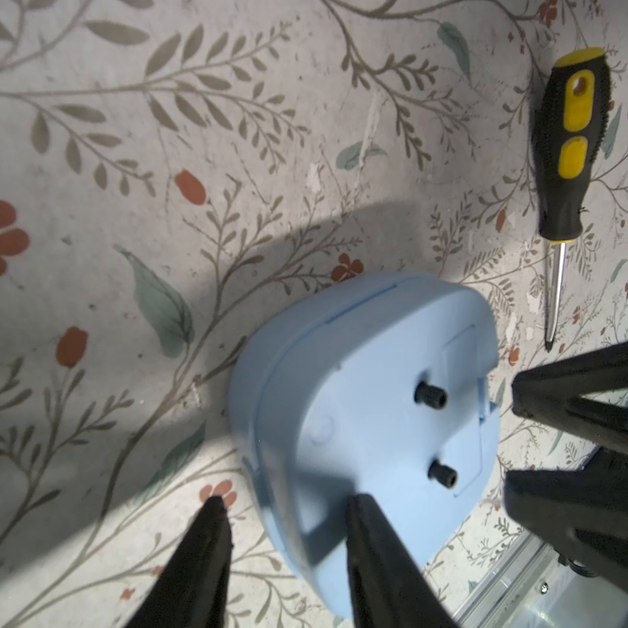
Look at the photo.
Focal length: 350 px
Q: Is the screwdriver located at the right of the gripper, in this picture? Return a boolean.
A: true
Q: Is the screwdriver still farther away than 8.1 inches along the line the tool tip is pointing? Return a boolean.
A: false
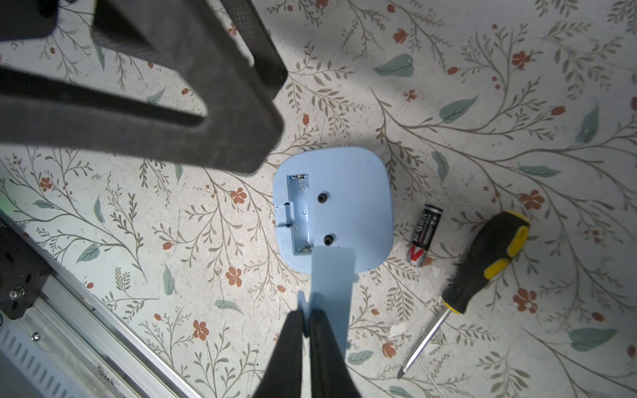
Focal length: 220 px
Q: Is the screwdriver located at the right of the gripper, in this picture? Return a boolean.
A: true
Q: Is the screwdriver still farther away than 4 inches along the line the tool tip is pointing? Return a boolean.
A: false
